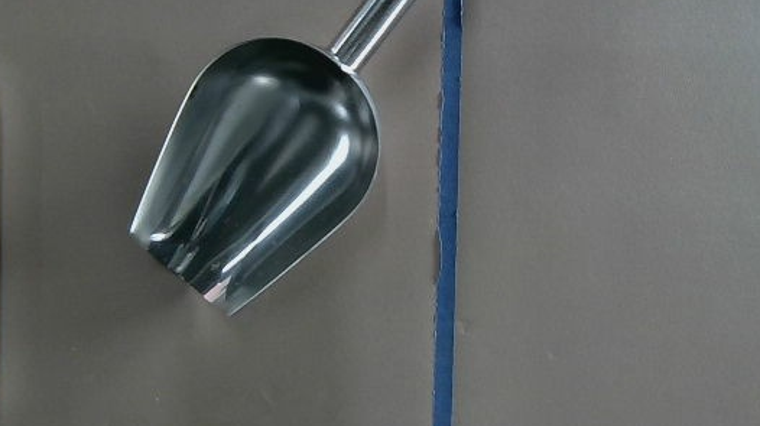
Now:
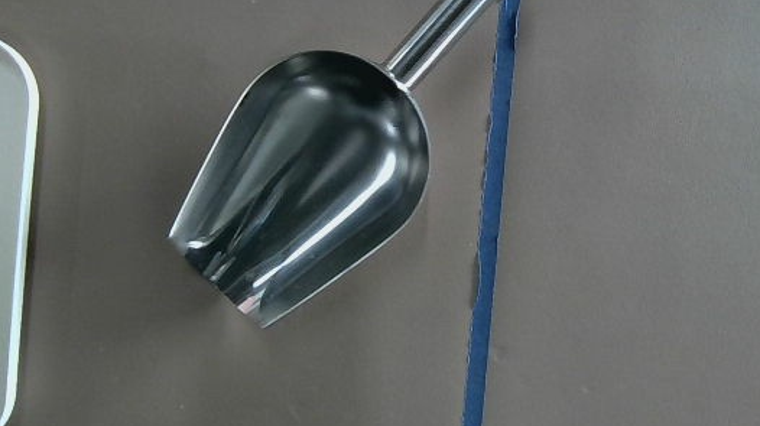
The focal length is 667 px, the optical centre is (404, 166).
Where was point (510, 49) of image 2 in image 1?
[457, 26]
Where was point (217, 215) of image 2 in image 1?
[177, 207]
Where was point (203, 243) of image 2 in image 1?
[165, 235]
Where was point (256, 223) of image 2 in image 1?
[217, 212]
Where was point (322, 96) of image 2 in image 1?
[272, 83]
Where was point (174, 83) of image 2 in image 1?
[127, 80]
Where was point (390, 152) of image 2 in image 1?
[343, 134]
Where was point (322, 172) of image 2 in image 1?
[277, 158]
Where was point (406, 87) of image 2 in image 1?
[352, 69]
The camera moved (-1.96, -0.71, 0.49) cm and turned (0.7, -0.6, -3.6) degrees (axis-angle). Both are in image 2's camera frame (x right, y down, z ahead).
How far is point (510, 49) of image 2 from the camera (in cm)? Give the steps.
In image 1: (457, 26)
Lens distortion: small
With the camera's turn undone = (457, 26) rotated by (-0.7, 0.6, 3.6) degrees = (472, 38)
Parallax in x = 472 − 510 = -38 px
Pixels from centre = 472 − 404 = 68 px
Depth = (focal length × move right − pixels from centre × move ahead) / parallax = (667 × (-1.96) − 68 × 0.49) / (-38) = (-1307.32 − 33.32) / (-38) = -1340.64 / (-38) = 35.3 cm
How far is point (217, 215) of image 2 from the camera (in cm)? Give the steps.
In image 1: (177, 207)
Lens distortion: small
With the camera's turn undone = (177, 207) rotated by (-0.7, 0.6, 3.6) degrees = (182, 201)
Parallax in x = 182 − 217 = -35 px
Pixels from centre = 182 − 404 = -222 px
Depth = (focal length × move right − pixels from centre × move ahead) / parallax = (667 × (-1.96) − (-222) × 0.49) / (-35) = (-1307.32 − (-108.78)) / (-35) = -1198.54 / (-35) = 34.2 cm
